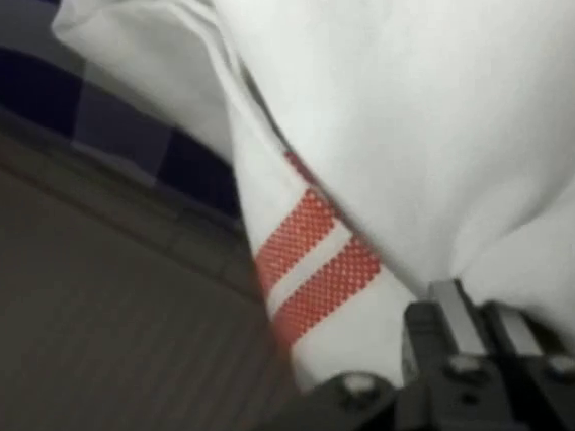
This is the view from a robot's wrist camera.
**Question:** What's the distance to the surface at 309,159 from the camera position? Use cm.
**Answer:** 16.7 centimetres.

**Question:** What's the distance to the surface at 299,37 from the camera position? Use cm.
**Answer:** 16.2 centimetres.

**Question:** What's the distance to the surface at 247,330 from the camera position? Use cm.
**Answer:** 42.5 centimetres.

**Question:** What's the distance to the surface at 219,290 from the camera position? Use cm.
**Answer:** 43.1 centimetres.

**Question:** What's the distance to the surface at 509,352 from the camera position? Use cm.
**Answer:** 13.9 centimetres.

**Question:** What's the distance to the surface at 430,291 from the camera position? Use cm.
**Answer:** 16.1 centimetres.

